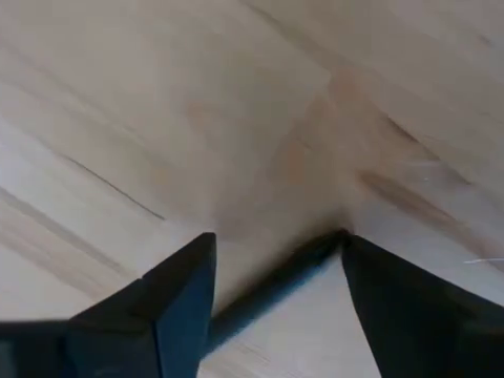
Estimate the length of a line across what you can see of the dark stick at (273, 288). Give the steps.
Actual size ~ 1.0 cm
Edge pixels: (264, 276), (282, 300)
Size in pixels = sqrt((282 - 264)**2 + (300 - 276)**2) = 30 px
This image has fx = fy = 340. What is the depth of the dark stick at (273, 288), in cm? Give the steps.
Distance = focal length * actual size / size in pixels = 340 * 1.0 / 30 = 11.3 cm
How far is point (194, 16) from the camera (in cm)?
8.5
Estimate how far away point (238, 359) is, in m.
0.142
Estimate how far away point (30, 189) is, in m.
0.117
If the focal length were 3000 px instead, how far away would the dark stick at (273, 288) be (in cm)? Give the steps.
Distance = focal length * actual size / size in pixels = 3000 * 1.0 / 30 = 100.0 cm
